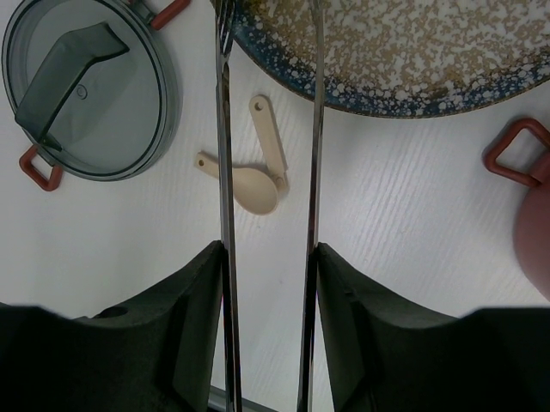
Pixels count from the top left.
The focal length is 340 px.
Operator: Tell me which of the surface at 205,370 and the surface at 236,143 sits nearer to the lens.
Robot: the surface at 205,370
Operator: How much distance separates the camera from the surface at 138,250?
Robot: 310 mm
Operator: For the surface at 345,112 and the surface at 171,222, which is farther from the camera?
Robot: the surface at 171,222
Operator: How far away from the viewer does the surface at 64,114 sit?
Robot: 262 mm
